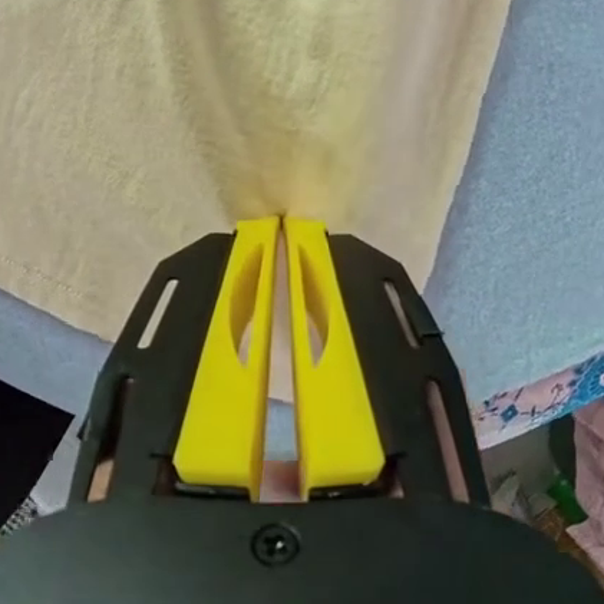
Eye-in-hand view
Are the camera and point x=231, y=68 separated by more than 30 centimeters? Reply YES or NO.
NO

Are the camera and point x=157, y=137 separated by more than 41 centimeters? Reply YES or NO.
NO

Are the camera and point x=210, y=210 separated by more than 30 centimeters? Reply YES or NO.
NO

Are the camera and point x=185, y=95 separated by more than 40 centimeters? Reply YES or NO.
NO

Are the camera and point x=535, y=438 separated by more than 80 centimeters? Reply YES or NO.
YES

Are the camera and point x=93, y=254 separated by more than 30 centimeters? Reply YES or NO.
NO

